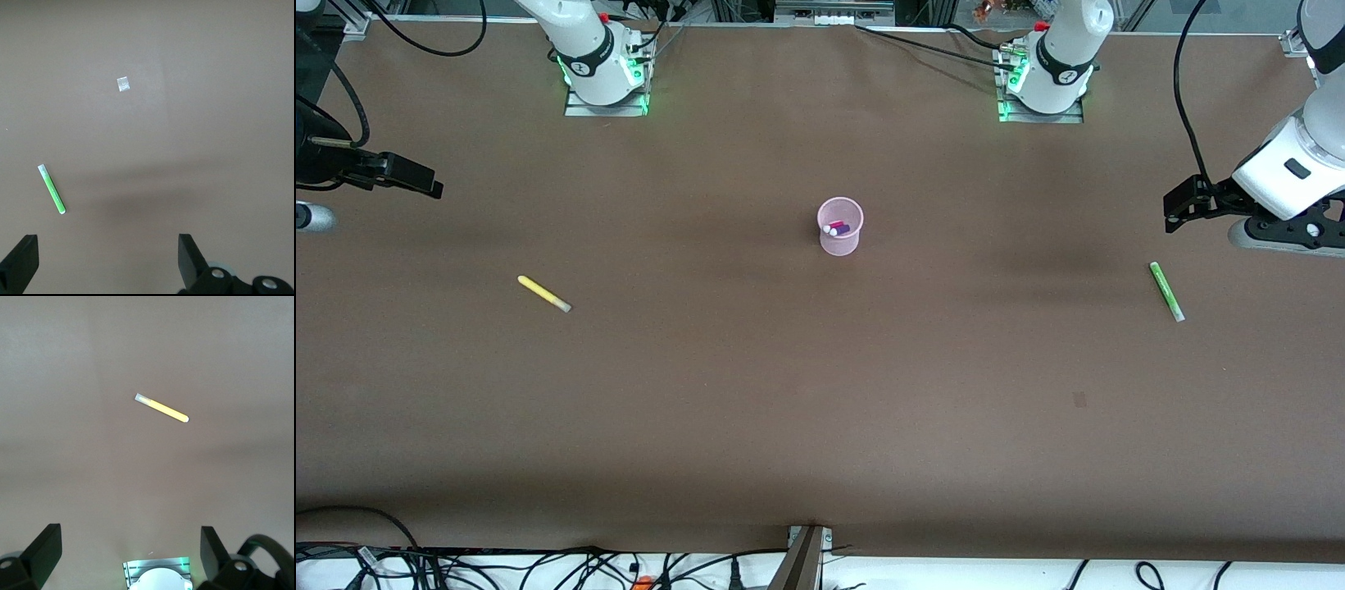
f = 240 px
### Given the wrist camera frame, should the end effector be moved up or down to point directly at the small pale square scrap near (x=122, y=83)?
up

### Does the TCP fall short of the small pale square scrap near (x=122, y=83) after 6 inches along its heading?
Yes.

